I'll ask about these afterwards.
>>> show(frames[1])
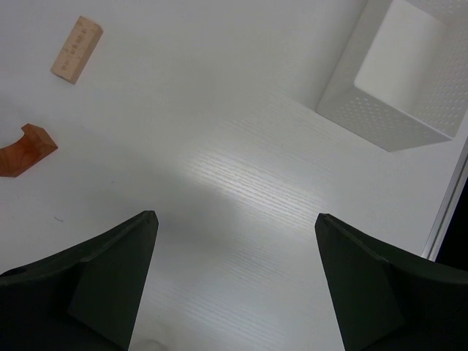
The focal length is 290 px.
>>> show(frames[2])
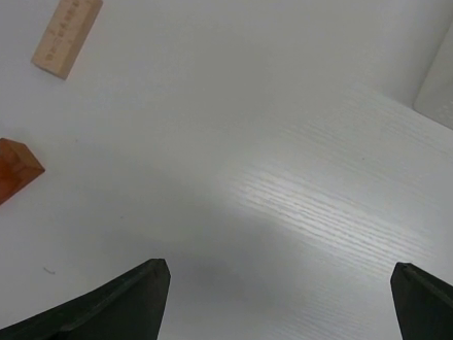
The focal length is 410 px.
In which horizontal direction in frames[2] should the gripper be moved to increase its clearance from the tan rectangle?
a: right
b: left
a
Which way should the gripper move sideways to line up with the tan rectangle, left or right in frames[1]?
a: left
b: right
a
